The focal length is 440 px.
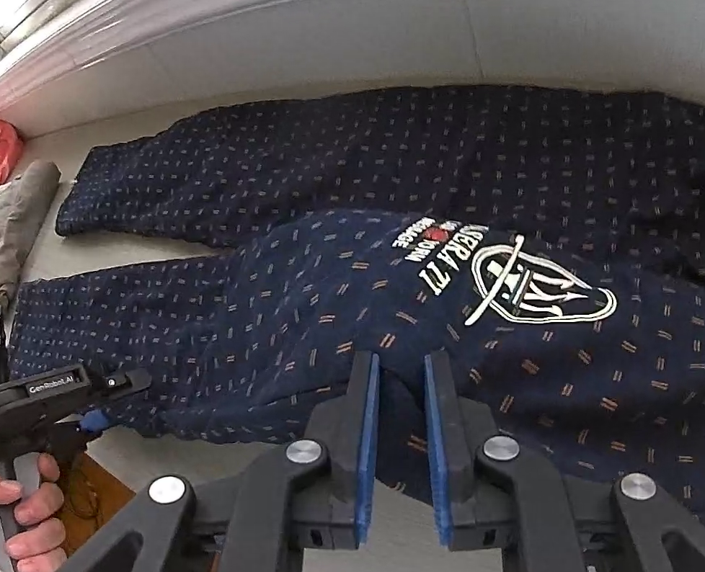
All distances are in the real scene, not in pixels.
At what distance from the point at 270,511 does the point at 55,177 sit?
596mm

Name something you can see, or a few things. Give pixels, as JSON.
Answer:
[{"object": "pants", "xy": [543, 341]}]

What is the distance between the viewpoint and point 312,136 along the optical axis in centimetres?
34.2

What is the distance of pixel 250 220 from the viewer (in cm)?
32.9

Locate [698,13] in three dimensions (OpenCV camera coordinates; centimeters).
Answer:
(22.0, -17.3, 17.9)

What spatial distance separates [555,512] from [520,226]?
7.94 inches

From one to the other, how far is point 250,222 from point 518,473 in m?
0.290

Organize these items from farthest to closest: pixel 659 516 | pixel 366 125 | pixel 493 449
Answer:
1. pixel 366 125
2. pixel 493 449
3. pixel 659 516

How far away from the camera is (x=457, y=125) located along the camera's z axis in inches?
11.38

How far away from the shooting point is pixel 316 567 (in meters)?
0.195

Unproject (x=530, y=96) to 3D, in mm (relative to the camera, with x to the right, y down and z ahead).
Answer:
(125, -134, 276)

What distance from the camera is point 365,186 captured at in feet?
0.971

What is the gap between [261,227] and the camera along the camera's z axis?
1.060ft

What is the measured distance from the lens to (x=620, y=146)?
0.234m

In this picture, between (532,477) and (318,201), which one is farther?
(318,201)

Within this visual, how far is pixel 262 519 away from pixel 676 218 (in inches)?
9.86

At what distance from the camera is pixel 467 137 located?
28.1 centimetres

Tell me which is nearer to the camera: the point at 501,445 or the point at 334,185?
the point at 501,445
